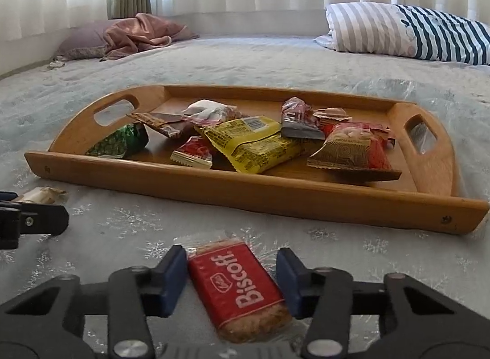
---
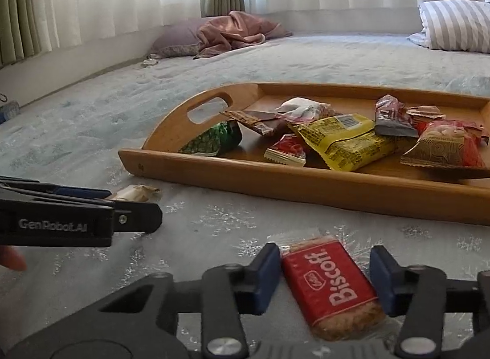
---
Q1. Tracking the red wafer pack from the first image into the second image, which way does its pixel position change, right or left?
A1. right

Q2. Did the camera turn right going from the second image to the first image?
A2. yes

